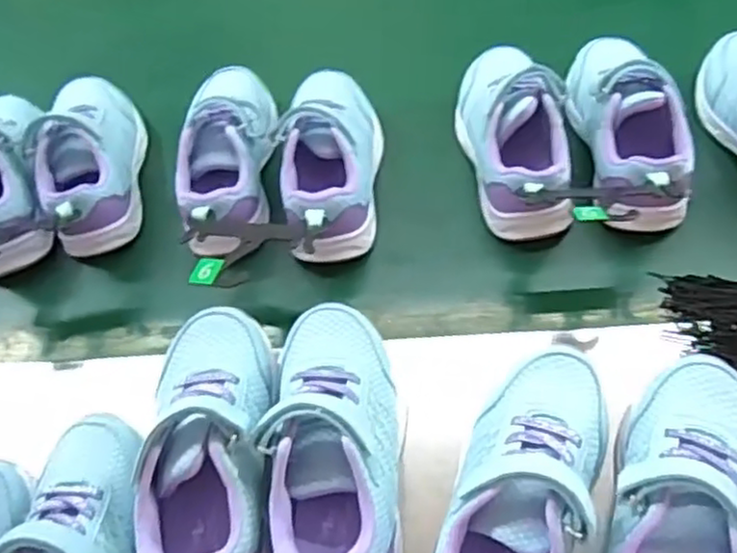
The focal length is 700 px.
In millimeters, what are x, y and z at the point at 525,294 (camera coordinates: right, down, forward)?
(128, 15, 572)

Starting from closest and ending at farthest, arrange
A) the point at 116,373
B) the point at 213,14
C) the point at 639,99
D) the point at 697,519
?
the point at 697,519
the point at 639,99
the point at 116,373
the point at 213,14

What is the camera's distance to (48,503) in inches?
14.96

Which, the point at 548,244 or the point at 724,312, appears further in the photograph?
the point at 548,244

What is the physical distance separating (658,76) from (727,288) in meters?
0.156

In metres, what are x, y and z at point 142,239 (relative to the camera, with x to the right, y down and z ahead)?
(-0.190, -0.031, 0.588)

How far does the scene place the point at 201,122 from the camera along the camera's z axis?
0.543 m

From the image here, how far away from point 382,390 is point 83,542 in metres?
0.178

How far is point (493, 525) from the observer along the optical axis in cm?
34.8

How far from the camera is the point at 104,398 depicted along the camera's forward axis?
1.948 feet

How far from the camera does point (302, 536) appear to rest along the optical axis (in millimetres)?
386

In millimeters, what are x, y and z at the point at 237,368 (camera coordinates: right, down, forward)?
(-78, 55, 415)

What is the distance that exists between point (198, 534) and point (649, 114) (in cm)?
40.8

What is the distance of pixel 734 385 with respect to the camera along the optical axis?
0.381 metres

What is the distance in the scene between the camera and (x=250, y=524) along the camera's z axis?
36.6 centimetres

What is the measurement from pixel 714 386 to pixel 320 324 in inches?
8.94

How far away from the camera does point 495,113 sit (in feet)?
1.666

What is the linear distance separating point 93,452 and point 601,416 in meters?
0.289

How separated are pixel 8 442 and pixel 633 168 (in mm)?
468

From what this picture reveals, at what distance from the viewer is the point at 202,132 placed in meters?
0.546

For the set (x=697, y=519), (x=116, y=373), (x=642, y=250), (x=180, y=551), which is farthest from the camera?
(x=116, y=373)

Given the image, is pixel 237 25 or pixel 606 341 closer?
pixel 606 341

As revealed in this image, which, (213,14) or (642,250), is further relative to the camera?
(213,14)
